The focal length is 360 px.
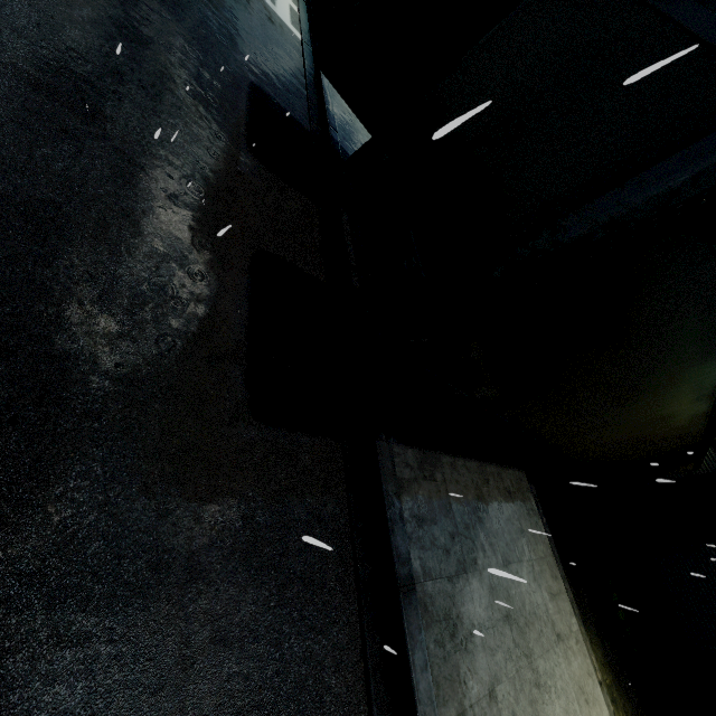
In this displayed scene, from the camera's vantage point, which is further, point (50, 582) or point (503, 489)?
point (503, 489)

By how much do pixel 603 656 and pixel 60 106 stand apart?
1469 centimetres

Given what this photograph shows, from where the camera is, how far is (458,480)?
6.08m

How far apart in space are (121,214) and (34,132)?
101 centimetres

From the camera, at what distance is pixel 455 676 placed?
4121 millimetres

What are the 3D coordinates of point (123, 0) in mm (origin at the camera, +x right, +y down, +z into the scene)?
(-3678, -5608, 5617)

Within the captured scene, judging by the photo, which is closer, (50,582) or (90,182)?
(50,582)

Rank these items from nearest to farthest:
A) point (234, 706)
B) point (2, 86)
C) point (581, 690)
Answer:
point (234, 706) < point (2, 86) < point (581, 690)

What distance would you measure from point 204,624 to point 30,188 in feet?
13.6

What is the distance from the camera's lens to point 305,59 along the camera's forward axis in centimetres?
1082

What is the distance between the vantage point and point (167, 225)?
4289mm

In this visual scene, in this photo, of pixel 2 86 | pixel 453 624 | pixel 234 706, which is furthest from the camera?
pixel 453 624

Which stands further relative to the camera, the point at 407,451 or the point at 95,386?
the point at 407,451

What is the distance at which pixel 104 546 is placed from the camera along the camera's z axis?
8.49 ft

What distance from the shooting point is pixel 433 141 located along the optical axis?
3.34m

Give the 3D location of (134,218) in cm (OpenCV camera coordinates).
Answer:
(-249, -156, 400)

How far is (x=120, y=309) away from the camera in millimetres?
3432

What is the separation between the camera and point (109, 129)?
4.29 metres

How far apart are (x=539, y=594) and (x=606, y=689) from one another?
4421 mm

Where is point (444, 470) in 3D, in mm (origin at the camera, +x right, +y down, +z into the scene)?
(1431, 1856, 5910)

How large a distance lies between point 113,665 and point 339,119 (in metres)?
11.7

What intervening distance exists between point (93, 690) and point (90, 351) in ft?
7.83

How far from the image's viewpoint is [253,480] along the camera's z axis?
12.0 feet
